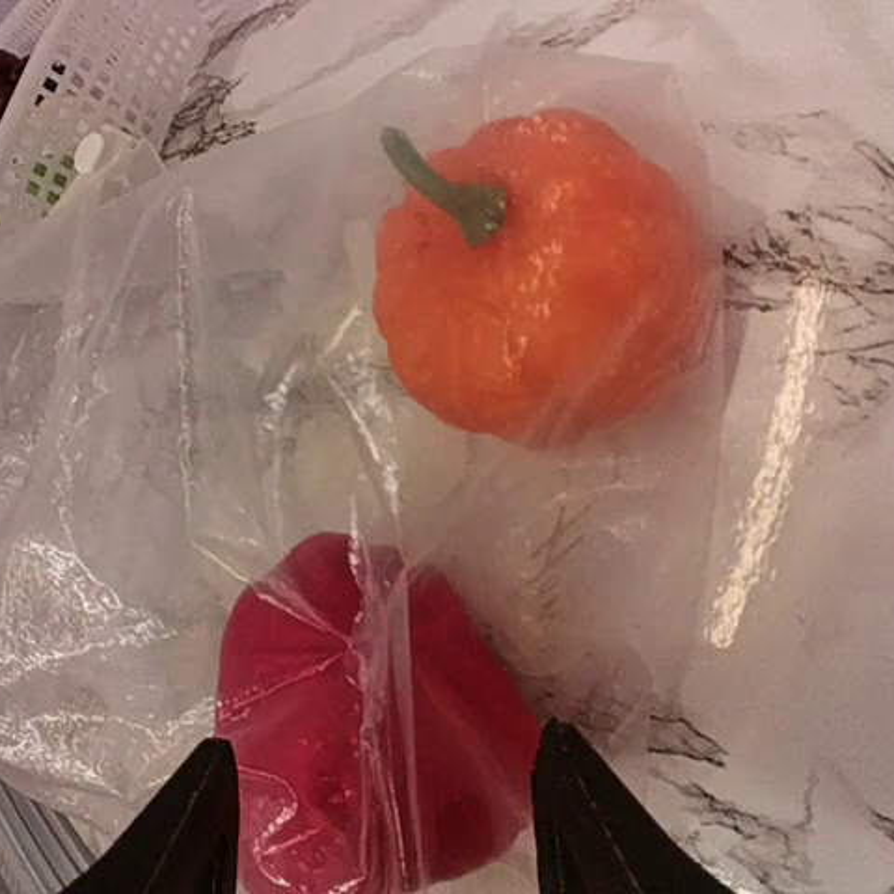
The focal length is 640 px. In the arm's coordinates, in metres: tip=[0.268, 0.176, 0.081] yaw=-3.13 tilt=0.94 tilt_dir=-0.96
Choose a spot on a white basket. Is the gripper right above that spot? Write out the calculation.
White basket: at (112, 64)
Going straight down, the gripper lands at: (447, 744)
Offset right in the image ≈ -0.173 m
Offset up in the image ≈ 0.291 m
Image right, in the arm's axes = (cos(yaw), sin(yaw)) = (cos(-3.13), sin(-3.13)) = (-1.000, -0.012)
Image up, in the arm's axes = (-sin(yaw), cos(yaw)) = (0.012, -1.000)
Move = offset right × image right + offset up × image up = -0.173 × (-1.000, -0.012) + 0.291 × (0.012, -1.000) = (0.176, -0.289) m
New position = tip + move = (0.268, 0.176) + (0.176, -0.289) = (0.444, -0.113) m
Distance to move = √(0.176² + (-0.289)²) = 0.338 m
Lined up (within 0.02 m)? 0.338 ≥ 0.02, so no
